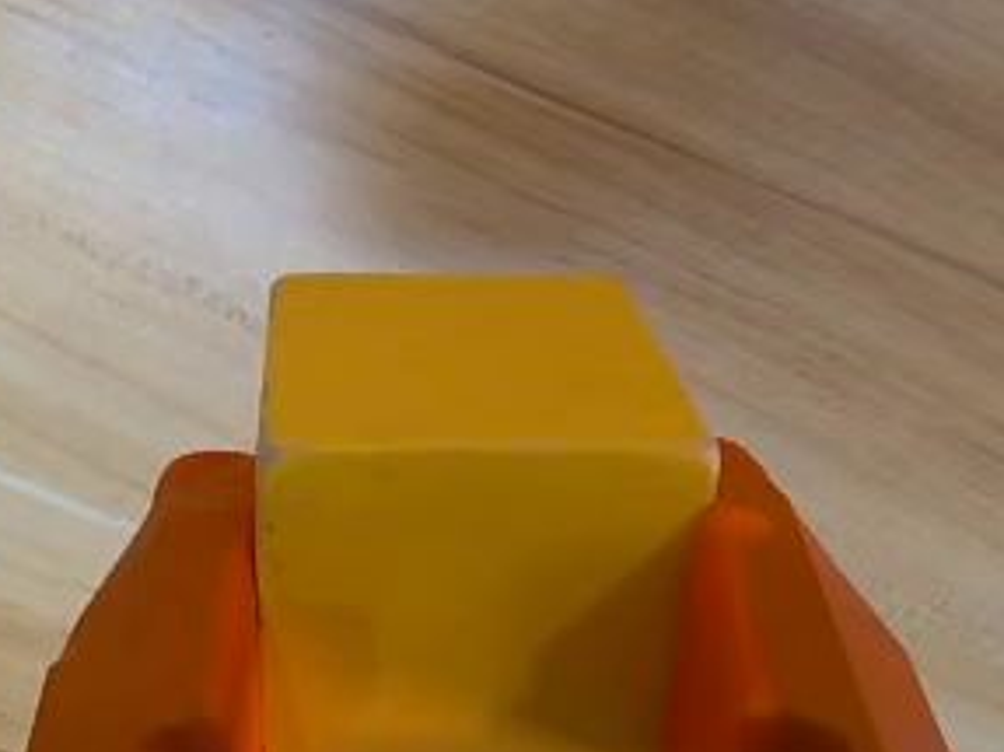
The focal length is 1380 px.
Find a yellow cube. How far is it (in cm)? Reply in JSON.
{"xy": [488, 459], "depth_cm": 11.8}
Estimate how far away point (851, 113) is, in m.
0.195
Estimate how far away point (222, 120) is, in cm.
20.1
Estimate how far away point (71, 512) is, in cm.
23.5
